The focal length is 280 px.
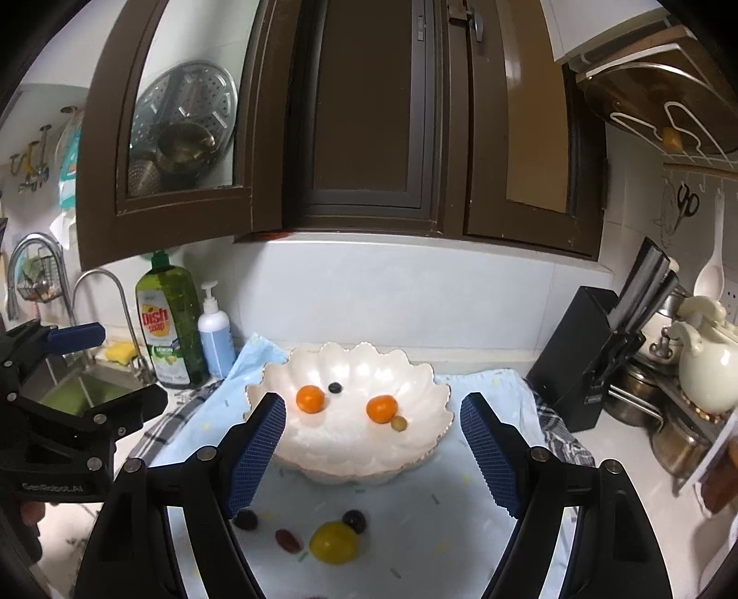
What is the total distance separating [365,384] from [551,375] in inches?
13.09

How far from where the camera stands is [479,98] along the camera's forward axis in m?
0.391

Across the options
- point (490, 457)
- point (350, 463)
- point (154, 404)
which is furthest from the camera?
point (350, 463)

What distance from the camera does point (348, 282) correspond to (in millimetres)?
472

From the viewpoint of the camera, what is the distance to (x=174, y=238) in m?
0.303

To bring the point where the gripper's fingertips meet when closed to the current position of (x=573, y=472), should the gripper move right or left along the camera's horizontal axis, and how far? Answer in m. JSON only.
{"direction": "right", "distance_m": 0.061}

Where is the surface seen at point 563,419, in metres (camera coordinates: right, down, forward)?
(0.319, 0.173, 0.376)

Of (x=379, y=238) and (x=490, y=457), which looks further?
(x=379, y=238)

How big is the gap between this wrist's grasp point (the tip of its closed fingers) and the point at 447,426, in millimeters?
231

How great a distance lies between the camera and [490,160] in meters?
0.443

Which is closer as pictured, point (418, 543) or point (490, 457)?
point (490, 457)

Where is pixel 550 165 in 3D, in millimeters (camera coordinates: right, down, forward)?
(371, -318, 447)

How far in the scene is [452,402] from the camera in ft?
1.483

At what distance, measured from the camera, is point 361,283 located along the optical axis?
472mm

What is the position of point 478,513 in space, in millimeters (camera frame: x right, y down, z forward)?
(122, 229, 256)

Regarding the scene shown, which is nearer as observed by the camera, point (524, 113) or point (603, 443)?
point (603, 443)

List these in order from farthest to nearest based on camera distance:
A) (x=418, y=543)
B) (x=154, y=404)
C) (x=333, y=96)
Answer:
1. (x=333, y=96)
2. (x=418, y=543)
3. (x=154, y=404)

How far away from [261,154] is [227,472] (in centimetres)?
44.8

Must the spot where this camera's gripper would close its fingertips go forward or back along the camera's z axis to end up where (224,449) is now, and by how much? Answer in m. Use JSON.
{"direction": "back", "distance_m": 0.055}

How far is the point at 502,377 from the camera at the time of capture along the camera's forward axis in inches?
18.56

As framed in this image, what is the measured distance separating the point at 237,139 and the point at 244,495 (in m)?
0.475

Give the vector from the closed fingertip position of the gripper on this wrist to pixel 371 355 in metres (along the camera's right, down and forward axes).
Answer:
(-0.004, 0.030, 0.364)

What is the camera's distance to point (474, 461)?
1.099 feet

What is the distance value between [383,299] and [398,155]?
1.027 feet

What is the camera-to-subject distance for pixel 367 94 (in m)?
0.468

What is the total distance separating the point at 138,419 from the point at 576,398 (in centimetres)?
51.1

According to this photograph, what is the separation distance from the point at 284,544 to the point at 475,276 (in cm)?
47.6
